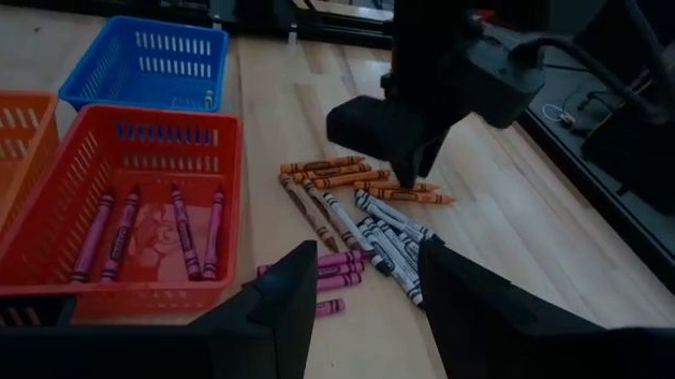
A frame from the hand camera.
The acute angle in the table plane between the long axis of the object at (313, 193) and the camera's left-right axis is 55 degrees.
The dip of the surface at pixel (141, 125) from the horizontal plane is 80 degrees.
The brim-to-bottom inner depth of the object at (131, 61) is 56 mm.
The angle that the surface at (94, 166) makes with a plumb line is 7 degrees.
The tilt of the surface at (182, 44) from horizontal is 77 degrees.
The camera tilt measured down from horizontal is 44 degrees.
